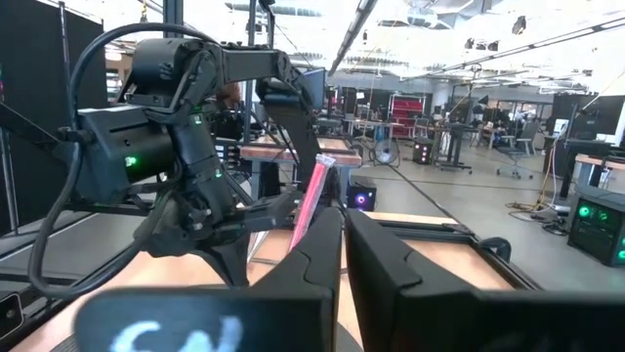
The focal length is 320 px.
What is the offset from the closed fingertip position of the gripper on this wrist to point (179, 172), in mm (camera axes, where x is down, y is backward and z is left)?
(-19, -199, 139)

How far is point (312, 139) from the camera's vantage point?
23.91 inches

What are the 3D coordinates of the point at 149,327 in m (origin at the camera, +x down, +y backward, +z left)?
(0.017, -0.035, 0.018)

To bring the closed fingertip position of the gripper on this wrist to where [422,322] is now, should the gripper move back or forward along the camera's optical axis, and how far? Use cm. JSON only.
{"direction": "back", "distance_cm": 5.9}

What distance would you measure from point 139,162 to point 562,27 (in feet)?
19.091

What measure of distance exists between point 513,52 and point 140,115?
217.40 inches

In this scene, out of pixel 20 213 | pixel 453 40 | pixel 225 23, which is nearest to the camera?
pixel 20 213

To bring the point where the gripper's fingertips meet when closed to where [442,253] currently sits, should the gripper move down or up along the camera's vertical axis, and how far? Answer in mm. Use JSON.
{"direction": "down", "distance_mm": 162}

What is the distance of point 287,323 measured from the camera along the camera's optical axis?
0.114 feet

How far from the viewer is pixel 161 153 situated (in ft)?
0.953

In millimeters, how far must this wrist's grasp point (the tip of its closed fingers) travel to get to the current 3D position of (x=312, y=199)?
114

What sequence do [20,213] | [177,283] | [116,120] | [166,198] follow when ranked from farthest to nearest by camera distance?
[20,213] > [177,283] > [166,198] > [116,120]

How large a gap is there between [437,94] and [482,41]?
942 millimetres

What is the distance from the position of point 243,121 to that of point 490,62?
410.6cm

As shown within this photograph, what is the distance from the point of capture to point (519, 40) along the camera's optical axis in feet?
14.859

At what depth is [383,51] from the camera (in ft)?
15.339

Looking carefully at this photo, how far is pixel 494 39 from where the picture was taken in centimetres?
456.4

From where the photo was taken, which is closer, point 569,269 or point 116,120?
point 116,120

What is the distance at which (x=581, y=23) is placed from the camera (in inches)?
168.35

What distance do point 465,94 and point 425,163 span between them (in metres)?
1.224

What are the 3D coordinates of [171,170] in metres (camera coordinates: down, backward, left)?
(-0.003, -0.310, 0.137)

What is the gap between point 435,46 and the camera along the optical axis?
462.3 cm

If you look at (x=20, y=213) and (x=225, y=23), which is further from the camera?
(x=225, y=23)

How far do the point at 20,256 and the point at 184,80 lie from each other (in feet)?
8.420

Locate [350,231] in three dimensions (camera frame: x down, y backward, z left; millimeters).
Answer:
(18, -98, -12)

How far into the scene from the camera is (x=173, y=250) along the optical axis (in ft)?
1.011

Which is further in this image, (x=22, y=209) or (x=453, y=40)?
(x=453, y=40)
